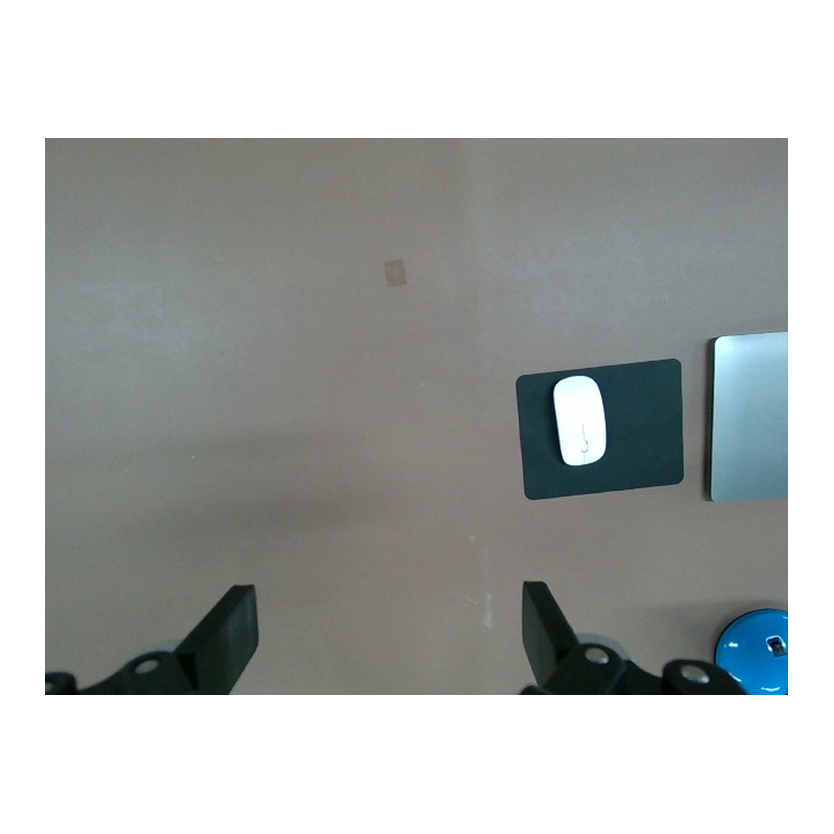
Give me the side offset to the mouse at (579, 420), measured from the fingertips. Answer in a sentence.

Relative to the jaws, the side-to-side position of the mouse at (579, 420) is 205 millimetres to the right.

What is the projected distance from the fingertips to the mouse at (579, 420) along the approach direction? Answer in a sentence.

The mouse at (579, 420) lies ahead of the gripper tips, along the gripper axis, by 390 millimetres.

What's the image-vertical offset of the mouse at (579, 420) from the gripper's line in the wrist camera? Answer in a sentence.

In the eye-in-hand camera, the up/down gap between the gripper's aim and the mouse at (579, 420) is 29 millimetres up.

